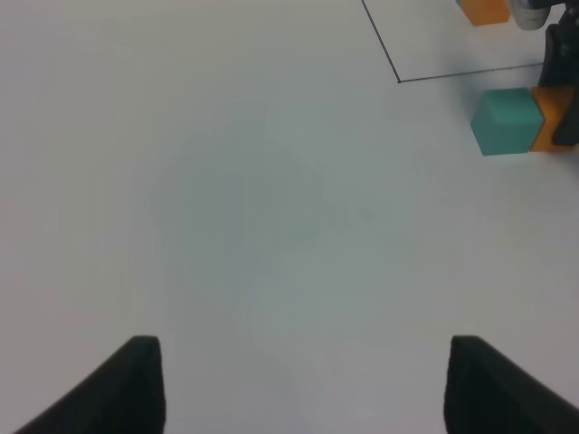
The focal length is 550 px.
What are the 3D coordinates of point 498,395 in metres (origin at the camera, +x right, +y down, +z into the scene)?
(0.036, 0.031, 0.097)

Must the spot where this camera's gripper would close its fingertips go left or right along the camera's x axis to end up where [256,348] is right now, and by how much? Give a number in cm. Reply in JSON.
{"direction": "left", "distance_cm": 2.9}

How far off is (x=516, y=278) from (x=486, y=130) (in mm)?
140

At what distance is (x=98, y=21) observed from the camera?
0.588 metres

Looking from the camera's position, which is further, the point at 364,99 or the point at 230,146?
the point at 364,99

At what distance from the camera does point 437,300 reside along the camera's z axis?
0.391 meters

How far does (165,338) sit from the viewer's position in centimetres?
36.7

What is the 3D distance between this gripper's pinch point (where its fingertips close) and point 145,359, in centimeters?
3.6

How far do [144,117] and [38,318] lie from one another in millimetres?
209

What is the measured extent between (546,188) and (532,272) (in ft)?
0.297

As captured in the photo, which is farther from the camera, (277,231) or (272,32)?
(272,32)

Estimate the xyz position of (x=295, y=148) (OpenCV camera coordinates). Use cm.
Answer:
(0.1, -6.3, 48.2)

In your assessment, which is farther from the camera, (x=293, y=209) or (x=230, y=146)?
(x=230, y=146)

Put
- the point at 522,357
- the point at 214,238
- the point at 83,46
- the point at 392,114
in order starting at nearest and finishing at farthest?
the point at 522,357
the point at 214,238
the point at 392,114
the point at 83,46

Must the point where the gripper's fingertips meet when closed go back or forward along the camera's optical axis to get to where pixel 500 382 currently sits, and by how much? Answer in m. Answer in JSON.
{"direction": "back", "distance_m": 0.026}

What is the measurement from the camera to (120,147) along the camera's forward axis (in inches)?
18.81

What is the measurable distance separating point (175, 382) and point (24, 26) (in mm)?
435

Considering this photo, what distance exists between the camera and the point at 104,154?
473mm

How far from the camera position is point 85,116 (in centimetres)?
50.1

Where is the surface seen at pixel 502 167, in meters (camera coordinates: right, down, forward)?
(0.178, -0.045, 0.473)

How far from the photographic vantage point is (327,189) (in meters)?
0.453

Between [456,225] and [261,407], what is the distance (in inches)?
8.16

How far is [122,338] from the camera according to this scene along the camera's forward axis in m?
0.367

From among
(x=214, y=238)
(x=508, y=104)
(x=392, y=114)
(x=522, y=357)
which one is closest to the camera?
(x=522, y=357)

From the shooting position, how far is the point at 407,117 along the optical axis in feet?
1.668

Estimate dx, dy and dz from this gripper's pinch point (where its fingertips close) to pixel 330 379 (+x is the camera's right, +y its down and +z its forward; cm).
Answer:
(2.0, 7.2, 22.9)

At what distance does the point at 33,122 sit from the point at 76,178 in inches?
3.35
